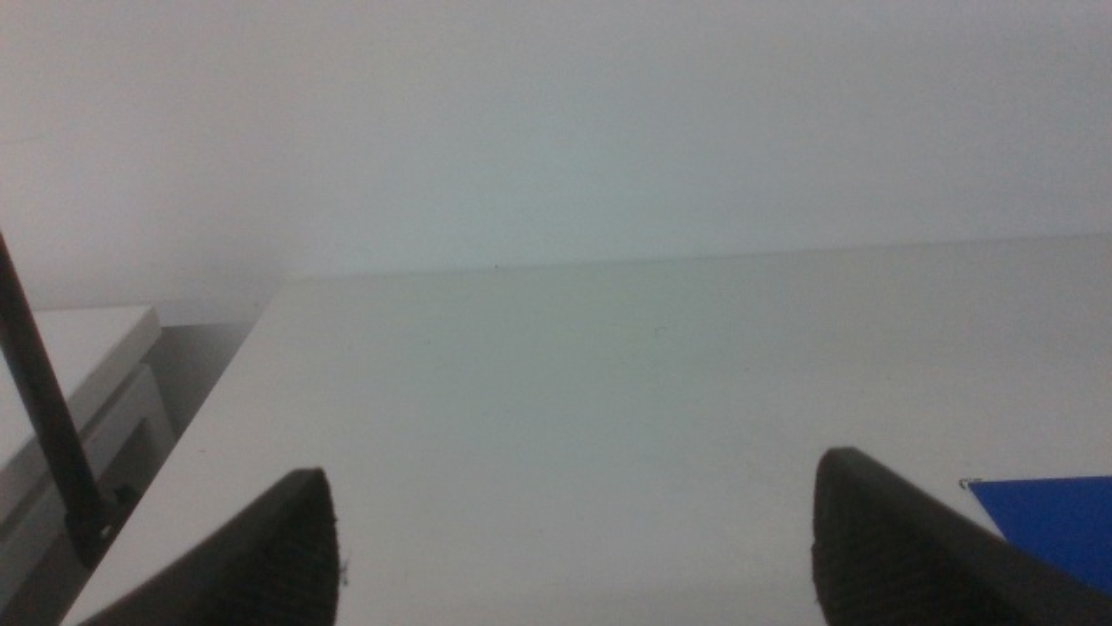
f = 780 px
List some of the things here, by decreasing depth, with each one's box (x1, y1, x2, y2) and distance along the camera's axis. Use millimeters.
- white table: [0, 306, 174, 607]; 552 mm
- black metal pole: [0, 233, 127, 567]; 435 mm
- white table: [68, 236, 1112, 626]; 429 mm
- blue flat mat: [970, 476, 1112, 595]; 351 mm

